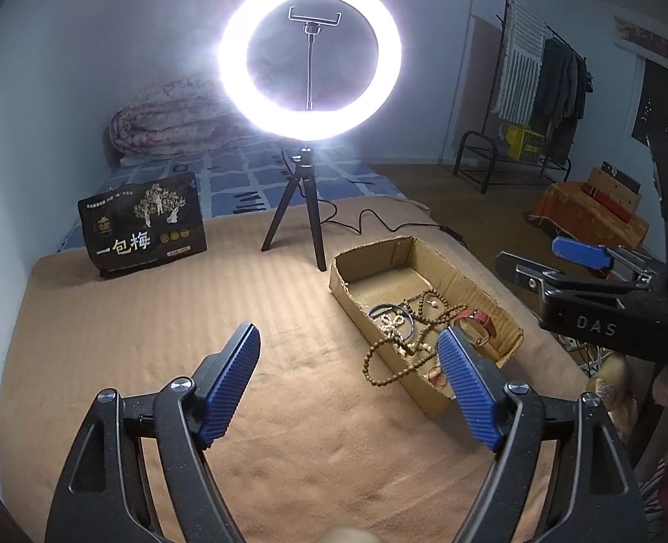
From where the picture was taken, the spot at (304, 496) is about 8.5 in away.
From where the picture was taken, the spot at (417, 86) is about 62.5 in away.
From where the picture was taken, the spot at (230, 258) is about 19.2 in away.
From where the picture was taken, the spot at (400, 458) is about 10.0 in away.
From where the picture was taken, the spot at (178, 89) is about 30.4 in away.
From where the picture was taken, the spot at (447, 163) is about 82.1 in away.
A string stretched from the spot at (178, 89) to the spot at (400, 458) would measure 47.6 in.
